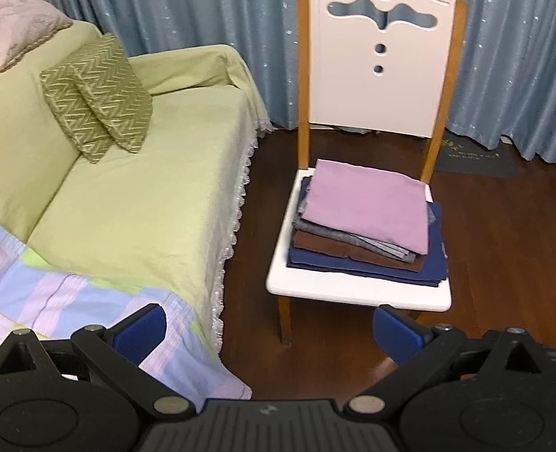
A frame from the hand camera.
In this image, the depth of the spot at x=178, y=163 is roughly 39 inches.
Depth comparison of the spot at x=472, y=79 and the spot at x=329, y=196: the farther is the spot at x=472, y=79.
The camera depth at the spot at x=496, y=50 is 47 inches.
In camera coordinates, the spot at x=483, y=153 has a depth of 62 inches.
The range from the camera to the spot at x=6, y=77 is 27 inches.
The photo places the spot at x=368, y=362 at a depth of 38 inches.
